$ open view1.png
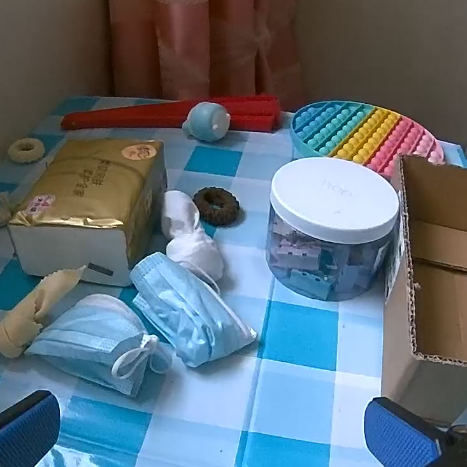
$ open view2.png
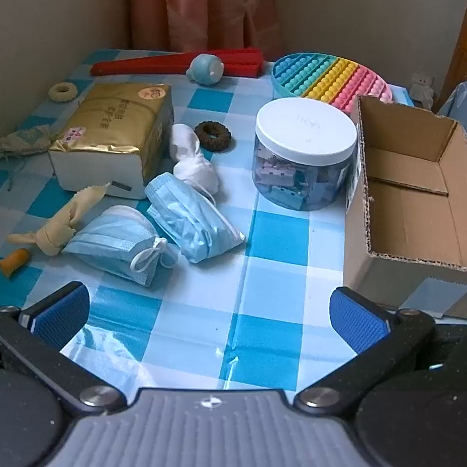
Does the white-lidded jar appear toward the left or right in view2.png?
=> Right
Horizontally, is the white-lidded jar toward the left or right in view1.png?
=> Right
